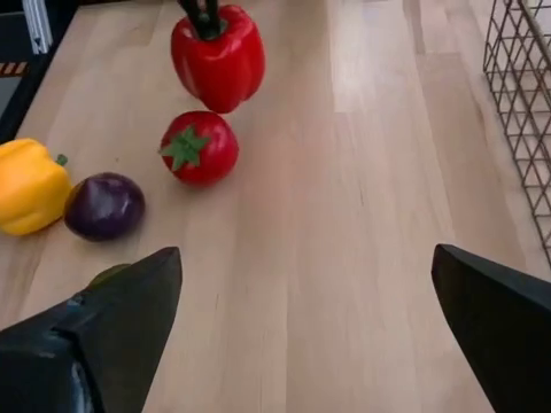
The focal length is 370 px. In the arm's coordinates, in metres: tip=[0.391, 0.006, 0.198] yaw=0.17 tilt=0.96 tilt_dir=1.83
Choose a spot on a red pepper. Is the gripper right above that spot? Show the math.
Red pepper: at (217, 57)
Where the gripper would land: (314, 382)
Offset right in the image ≈ -0.059 m
Offset up in the image ≈ 0.218 m
Image right, in the arm's axes = (cos(yaw), sin(yaw)) = (cos(0.17), sin(0.17)) = (0.986, 0.169)
Image up, in the arm's axes = (-sin(yaw), cos(yaw)) = (-0.169, 0.986)
Move = offset right × image right + offset up × image up = -0.059 × (0.986, 0.169) + 0.218 × (-0.169, 0.986) = (-0.095, 0.205) m
New position = tip + move = (0.391, 0.006) + (-0.095, 0.205) = (0.296, 0.211) m
Distance to move = √((-0.095)² + 0.205²) = 0.226 m
Lined up (within 0.02 m)? 0.226 ≥ 0.02, so no
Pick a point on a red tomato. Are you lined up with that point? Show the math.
Red tomato: at (201, 146)
Where the gripper would land: (314, 382)
Offset right in the image ≈ -0.085 m
Offset up in the image ≈ 0.182 m
Image right, in the arm's axes = (cos(yaw), sin(yaw)) = (cos(0.17), sin(0.17)) = (0.986, 0.169)
Image up, in the arm's axes = (-sin(yaw), cos(yaw)) = (-0.169, 0.986)
Move = offset right × image right + offset up × image up = -0.085 × (0.986, 0.169) + 0.182 × (-0.169, 0.986) = (-0.115, 0.165) m
New position = tip + move = (0.391, 0.006) + (-0.115, 0.165) = (0.276, 0.171) m
Distance to move = √((-0.115)² + 0.165²) = 0.201 m
Lined up (within 0.02 m)? 0.201 ≥ 0.02, so no
